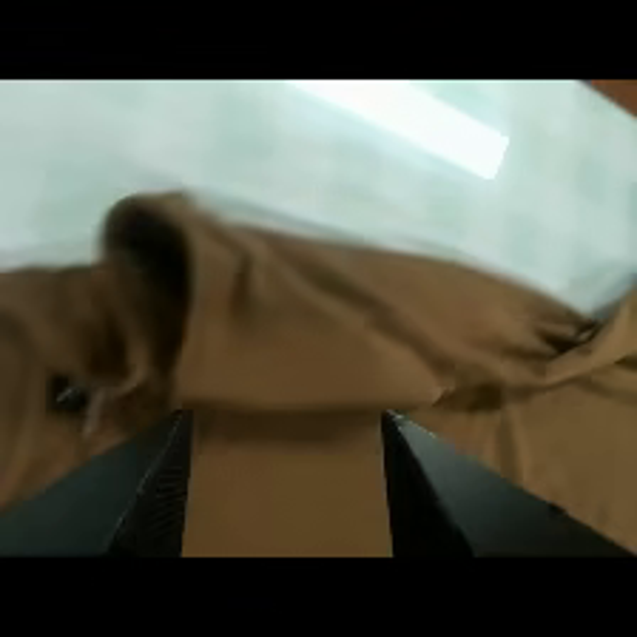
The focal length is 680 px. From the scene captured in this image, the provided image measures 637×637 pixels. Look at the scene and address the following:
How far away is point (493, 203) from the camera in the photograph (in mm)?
490

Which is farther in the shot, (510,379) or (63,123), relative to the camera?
(510,379)

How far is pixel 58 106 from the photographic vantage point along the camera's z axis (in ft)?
1.075

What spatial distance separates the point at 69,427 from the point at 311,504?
14.0 centimetres

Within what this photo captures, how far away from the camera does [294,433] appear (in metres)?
0.366

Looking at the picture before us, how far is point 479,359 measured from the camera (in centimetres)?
44.4

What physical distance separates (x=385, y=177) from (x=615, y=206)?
25.0cm

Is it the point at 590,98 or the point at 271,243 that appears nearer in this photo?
the point at 271,243

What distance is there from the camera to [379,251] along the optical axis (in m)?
0.419

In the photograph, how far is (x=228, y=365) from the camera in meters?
0.327

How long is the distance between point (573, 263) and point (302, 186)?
25.2 centimetres

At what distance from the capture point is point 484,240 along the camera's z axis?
1.581ft

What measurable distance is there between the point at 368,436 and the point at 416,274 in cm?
10.9

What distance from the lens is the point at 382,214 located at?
1.420 feet

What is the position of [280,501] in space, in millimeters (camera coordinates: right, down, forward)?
(-9, 91, 360)

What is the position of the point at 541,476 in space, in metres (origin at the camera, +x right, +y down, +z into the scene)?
(0.176, 0.105, 0.490)

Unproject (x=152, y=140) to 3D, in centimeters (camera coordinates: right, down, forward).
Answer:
(-7.5, -9.8, 35.3)

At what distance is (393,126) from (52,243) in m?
0.235

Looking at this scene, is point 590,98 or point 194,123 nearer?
point 194,123

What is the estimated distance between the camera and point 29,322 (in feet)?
0.932

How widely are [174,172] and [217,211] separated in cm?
3.0
